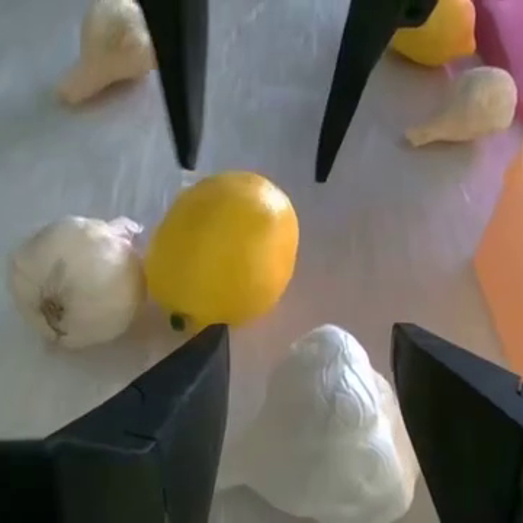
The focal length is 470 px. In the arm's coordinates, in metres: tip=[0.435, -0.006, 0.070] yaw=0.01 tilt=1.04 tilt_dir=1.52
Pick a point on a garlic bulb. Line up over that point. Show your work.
Garlic bulb: at (337, 400)
Where the gripper would land: (300, 395)
Error right in the picture ≈ 0.009 m
Error up in the picture ≈ -0.003 m
Picture right, in the arm's axes = (cos(yaw), sin(yaw)) = (cos(0.01), sin(0.01)) = (1.000, 0.010)
Picture up, in the arm's axes = (-sin(yaw), cos(yaw)) = (-0.010, 1.000)
Move = error right · picture right + error up · picture up = 0.009 · (1.000, 0.010) + (-0.003) · (-0.010, 1.000) = (0.009, -0.003) m
New position = tip + move = (0.435, -0.006) + (0.009, -0.003) = (0.444, -0.009) m
Distance to move = √(0.009² + (-0.003)²) = 0.009 m
Lined up to begin with (within 0.02 m)? 0.009 < 0.02, so yes
